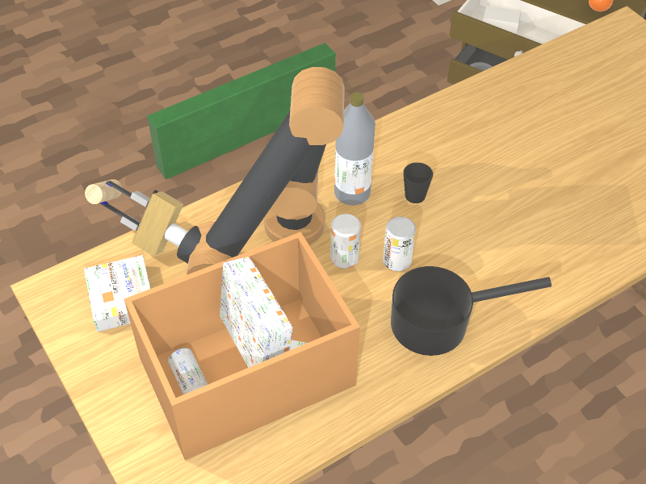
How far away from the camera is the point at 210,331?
202.4 cm

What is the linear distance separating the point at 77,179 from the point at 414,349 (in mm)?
1869

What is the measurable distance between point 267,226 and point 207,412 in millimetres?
561

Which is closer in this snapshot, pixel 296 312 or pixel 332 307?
pixel 332 307

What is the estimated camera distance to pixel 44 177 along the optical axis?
3.454 m

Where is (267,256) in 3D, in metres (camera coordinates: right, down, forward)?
(-0.113, 0.030, 1.924)

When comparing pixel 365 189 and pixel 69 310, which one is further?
pixel 365 189

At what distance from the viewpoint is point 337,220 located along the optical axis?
2082 mm

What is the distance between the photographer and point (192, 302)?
192.0 cm

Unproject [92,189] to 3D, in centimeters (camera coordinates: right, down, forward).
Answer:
(-51.6, -11.8, 211.1)

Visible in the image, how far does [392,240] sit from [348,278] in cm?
14.3

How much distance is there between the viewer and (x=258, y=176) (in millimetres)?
1966

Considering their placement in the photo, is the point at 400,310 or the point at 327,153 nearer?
the point at 400,310

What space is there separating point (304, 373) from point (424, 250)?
51.1cm

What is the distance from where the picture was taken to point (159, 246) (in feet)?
6.952

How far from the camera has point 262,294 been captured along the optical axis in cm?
181.8

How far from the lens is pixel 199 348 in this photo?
201.1 centimetres
